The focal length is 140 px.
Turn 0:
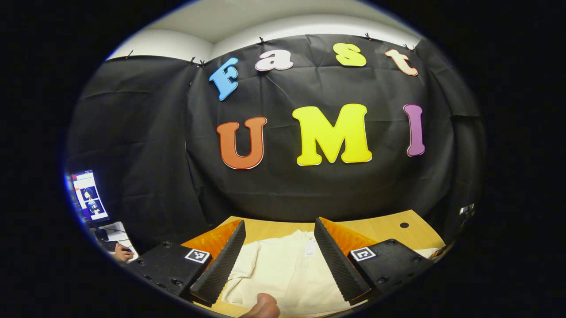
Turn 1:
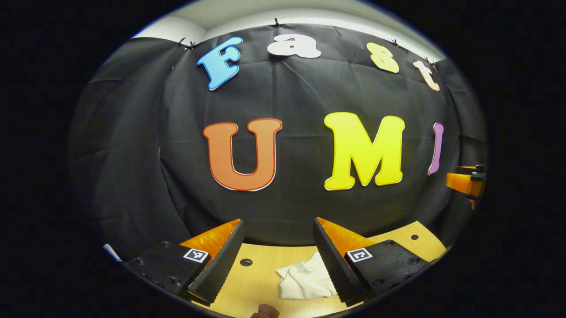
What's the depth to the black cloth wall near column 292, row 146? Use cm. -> 25.8 cm
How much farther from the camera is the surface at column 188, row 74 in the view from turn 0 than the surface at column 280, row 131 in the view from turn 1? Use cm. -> 43.5 cm
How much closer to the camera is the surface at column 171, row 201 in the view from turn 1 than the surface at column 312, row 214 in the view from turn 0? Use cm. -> 34.8 cm
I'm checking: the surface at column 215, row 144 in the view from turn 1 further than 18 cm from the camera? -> Yes
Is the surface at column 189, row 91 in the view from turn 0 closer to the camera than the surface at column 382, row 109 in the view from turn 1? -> No
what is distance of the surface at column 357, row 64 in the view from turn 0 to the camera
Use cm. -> 49.0 cm
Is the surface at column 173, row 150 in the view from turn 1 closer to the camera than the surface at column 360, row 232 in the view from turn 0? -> Yes
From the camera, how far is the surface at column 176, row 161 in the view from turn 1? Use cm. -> 28.9 cm
